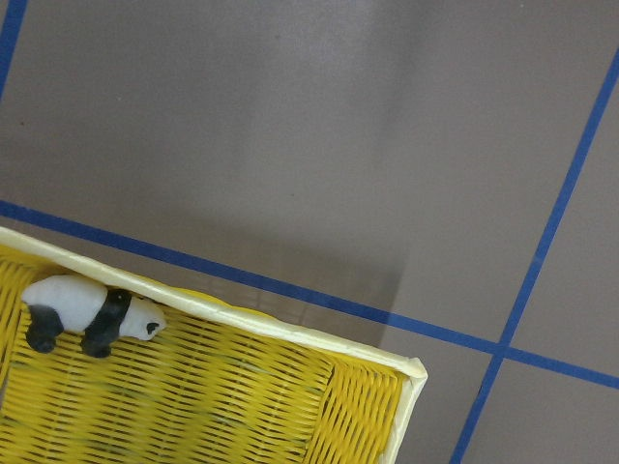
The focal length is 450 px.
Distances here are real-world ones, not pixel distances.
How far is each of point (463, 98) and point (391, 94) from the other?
2.17 inches

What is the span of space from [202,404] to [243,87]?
0.225 meters

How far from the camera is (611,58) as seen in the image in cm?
33.8

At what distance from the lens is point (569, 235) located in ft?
1.172

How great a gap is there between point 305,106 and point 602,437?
0.389m

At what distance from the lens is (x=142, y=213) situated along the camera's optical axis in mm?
304

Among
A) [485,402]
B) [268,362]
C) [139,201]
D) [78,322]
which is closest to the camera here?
[78,322]

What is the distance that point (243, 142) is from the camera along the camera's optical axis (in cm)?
30.7

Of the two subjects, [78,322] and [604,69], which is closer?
[78,322]

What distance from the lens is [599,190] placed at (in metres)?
0.355

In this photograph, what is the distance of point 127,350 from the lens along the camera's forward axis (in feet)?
1.005

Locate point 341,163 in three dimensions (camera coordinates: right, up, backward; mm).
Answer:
(23, 48, -320)

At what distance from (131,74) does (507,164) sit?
0.275 meters

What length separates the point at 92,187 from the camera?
0.973 feet

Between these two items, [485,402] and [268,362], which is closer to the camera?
[268,362]

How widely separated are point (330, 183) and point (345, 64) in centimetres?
8.3

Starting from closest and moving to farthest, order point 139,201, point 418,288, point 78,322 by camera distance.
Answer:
point 78,322 → point 139,201 → point 418,288

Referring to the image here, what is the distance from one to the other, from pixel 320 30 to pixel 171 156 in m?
0.132

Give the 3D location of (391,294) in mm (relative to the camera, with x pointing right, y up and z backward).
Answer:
(62, -49, -342)

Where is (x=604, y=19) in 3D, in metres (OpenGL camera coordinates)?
(0.221, 0.158, -0.332)

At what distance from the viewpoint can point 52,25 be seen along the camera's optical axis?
0.911ft

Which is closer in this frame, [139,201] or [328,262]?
[139,201]

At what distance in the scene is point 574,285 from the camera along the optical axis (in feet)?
1.199
